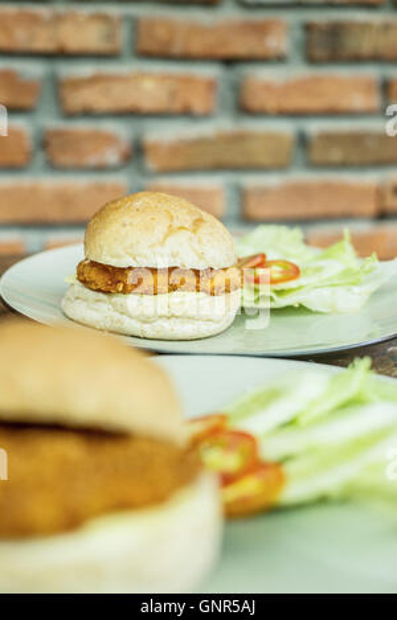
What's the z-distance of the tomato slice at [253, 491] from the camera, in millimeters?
Estimated at 541 millimeters.

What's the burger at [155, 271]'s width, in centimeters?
10.4 centimeters, roughly.

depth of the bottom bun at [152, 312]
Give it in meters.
Somewhere near 0.770 meters.

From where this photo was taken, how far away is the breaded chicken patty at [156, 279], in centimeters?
Roughly 78.3 centimeters.

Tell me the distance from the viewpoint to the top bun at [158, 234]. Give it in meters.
The camera is 0.784 meters from the top bun at [158, 234].

